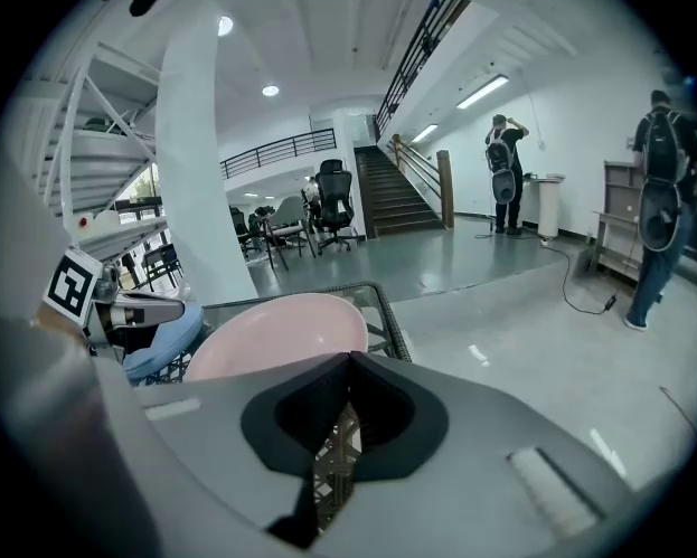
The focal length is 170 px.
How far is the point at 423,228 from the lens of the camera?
2.646 meters

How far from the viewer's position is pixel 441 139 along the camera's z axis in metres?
3.129

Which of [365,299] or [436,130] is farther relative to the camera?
[436,130]

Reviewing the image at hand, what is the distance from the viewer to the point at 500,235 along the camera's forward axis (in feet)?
5.847

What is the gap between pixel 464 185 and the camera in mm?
3087

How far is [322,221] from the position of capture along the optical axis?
2.078m

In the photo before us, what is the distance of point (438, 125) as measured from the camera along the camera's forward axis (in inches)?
112.39

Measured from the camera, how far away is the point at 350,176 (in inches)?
75.95

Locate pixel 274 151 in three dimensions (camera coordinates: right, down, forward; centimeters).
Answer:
(-265.4, -448.1, 479.3)

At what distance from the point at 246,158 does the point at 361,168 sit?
5.428 m

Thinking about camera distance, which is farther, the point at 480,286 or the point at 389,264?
the point at 389,264

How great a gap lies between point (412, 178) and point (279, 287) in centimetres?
403.1

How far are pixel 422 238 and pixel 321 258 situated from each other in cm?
139.1

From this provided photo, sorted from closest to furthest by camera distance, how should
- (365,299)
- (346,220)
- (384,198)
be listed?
(365,299), (346,220), (384,198)

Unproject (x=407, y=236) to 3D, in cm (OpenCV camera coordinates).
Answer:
(87.6, -62.5, 235.4)

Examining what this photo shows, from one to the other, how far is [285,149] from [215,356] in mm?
6854

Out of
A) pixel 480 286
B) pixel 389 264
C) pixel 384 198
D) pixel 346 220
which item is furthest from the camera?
pixel 384 198

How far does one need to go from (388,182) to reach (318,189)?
2.469 metres

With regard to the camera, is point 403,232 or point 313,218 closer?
point 313,218

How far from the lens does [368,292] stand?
1.147 feet

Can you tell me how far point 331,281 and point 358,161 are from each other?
184.5 centimetres

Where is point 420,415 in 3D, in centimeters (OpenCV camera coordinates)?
(2.6, 5.1, 5.1)

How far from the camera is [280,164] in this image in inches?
197.94
